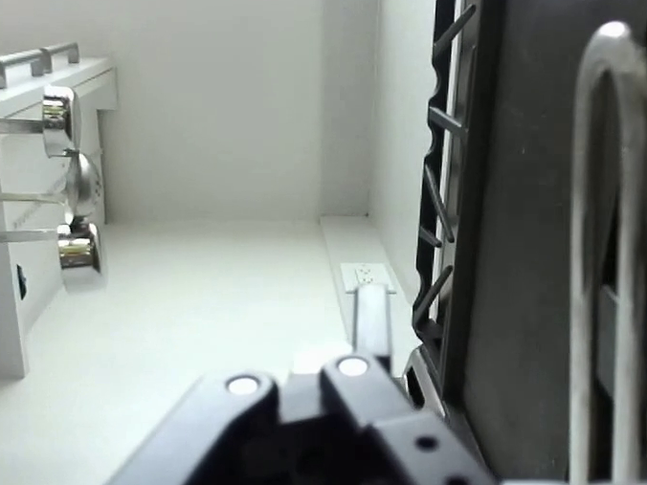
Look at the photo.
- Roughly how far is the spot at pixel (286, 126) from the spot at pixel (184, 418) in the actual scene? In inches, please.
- 53.4 inches
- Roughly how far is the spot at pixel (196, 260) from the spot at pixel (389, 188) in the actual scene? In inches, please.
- 14.4 inches
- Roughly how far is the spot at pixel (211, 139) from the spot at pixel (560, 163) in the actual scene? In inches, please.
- 45.5 inches
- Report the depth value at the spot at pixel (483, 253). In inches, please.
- 18.7 inches
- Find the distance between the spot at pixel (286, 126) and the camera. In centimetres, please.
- 144.0 centimetres
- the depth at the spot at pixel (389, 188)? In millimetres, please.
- 1241 millimetres
